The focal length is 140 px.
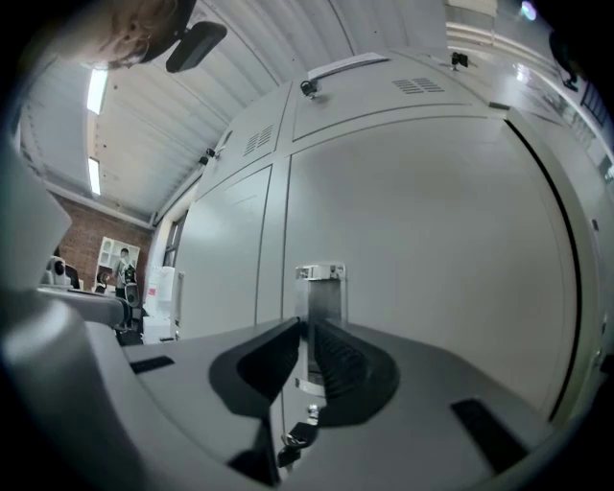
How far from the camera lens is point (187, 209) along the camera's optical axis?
229.2 centimetres

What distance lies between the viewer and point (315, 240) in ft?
0.394

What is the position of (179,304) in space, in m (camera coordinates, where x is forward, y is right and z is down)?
(0.211, -0.247, 0.113)

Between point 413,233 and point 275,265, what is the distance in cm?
11.5

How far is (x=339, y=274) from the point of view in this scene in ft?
0.370

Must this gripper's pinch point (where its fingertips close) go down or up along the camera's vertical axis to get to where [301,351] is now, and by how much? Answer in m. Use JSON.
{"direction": "down", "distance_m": 0.037}

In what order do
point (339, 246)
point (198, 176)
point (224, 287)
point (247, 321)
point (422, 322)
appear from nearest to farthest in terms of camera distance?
point (422, 322), point (339, 246), point (247, 321), point (224, 287), point (198, 176)

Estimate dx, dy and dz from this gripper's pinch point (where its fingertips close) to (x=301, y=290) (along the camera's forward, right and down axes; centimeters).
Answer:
(1.3, 0.1, -1.5)

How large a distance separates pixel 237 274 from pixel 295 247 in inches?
3.13

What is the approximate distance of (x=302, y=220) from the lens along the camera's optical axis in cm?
13.2

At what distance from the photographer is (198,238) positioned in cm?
23.0

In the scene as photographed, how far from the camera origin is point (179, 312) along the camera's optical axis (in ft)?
0.677

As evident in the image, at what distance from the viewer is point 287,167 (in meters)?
0.165

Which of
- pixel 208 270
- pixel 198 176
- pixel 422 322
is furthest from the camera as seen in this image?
pixel 198 176

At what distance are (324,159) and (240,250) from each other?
14.0cm

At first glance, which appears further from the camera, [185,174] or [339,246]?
[185,174]

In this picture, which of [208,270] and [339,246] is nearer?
[339,246]

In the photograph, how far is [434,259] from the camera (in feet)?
0.253

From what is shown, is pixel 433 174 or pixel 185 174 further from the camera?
pixel 185 174

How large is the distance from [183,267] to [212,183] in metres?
0.189

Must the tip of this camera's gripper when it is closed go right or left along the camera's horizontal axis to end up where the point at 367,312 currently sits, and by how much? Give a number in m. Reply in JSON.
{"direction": "right", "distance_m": 0.046}

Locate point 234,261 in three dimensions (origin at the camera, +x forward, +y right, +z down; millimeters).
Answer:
(161, -89, 19)

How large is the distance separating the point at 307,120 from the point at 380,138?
0.430ft

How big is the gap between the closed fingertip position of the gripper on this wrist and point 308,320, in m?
0.012

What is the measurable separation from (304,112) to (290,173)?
0.147 m

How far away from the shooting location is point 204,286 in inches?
7.09

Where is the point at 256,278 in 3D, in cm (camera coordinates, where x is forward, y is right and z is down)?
(13.8, -5.2, 3.3)
